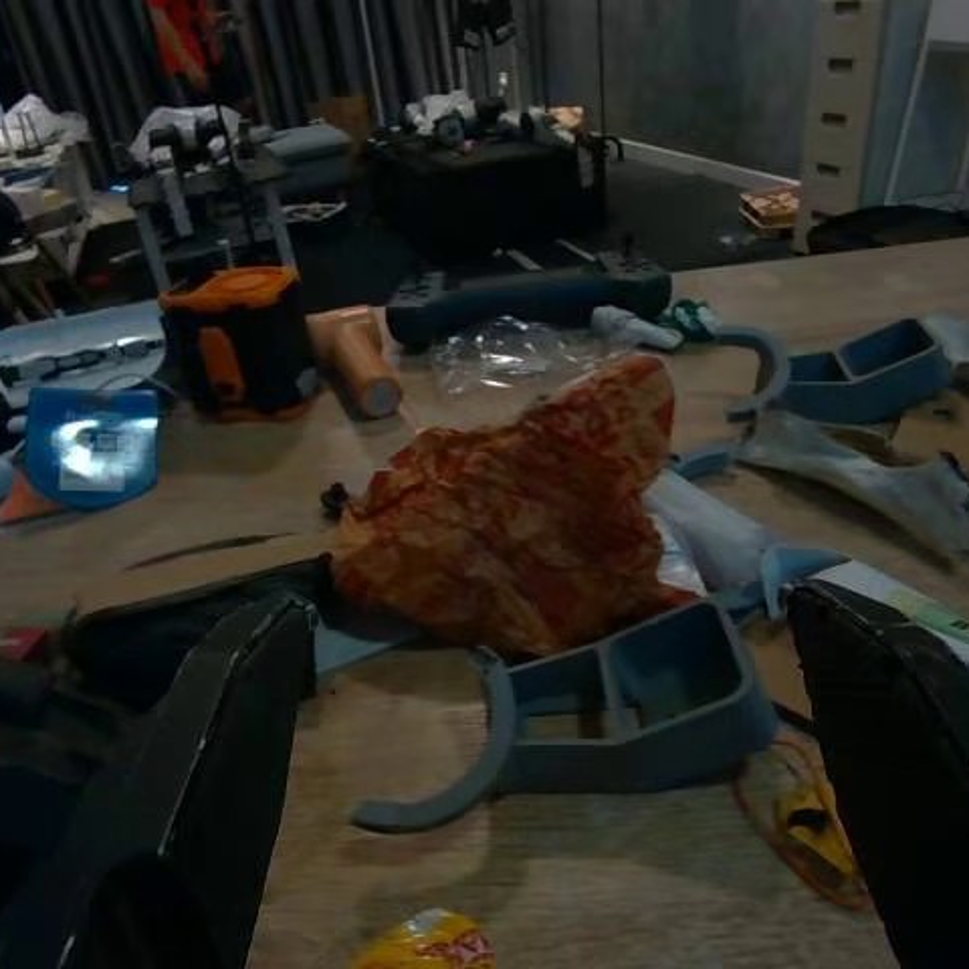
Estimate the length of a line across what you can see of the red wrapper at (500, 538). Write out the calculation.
Actual size ≈ 13.2 cm
Opposite edges: (344, 598), (655, 480)
Size in the image = √((655 − 344)² + (598 − 480)²) = 333 px
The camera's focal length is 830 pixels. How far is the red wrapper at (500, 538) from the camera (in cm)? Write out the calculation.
Distance from the camera = focal length × actual size ÷ size in the image = 830 × 13.2 ÷ 333 = 32.9 cm
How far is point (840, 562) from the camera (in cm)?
30.7
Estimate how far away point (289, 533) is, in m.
0.39
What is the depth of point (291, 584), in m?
0.33
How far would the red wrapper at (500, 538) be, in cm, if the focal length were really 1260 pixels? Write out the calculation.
Distance from the camera = focal length × actual size ÷ size in the image = 1260 × 13.2 ÷ 333 = 49.9 cm
